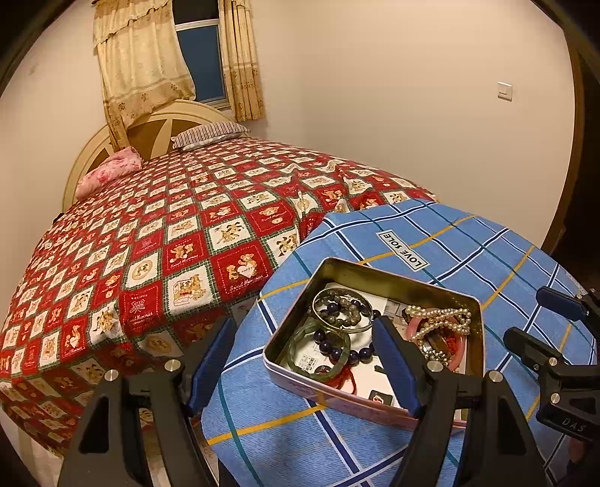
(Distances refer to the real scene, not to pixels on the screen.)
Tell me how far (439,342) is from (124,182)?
5.518 ft

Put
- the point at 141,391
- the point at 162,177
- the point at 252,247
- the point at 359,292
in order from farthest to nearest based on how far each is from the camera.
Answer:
the point at 162,177 → the point at 252,247 → the point at 359,292 → the point at 141,391

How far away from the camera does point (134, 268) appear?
37.1cm

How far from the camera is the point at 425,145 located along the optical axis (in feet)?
3.91

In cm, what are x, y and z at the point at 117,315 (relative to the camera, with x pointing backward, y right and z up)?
(-28.5, -31.0, -9.6)

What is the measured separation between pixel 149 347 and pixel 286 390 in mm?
283

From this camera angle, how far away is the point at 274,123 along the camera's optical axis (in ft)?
6.91

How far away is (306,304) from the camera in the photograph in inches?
9.62

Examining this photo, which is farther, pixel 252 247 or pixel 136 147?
pixel 136 147

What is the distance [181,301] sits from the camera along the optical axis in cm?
31.7

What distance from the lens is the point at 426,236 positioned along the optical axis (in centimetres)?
37.2

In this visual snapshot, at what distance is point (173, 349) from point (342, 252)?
33.5cm

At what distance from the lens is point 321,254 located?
34.6cm

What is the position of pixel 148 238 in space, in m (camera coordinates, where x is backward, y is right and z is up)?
(-0.453, -0.362, 0.047)

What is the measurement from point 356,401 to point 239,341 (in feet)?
0.49

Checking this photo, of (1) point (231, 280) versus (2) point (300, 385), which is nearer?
(2) point (300, 385)

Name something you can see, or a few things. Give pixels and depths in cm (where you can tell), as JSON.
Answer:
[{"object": "dark bead bracelet", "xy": [338, 347]}, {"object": "blue checked cloth", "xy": [469, 255], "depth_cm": 32.4}, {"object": "open metal tin", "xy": [390, 279], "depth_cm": 25.0}, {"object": "pearl necklace", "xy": [443, 318]}, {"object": "wall", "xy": [375, 94], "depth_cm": 129.7}, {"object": "green bangle", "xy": [296, 339]}]

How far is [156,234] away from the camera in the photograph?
0.46m
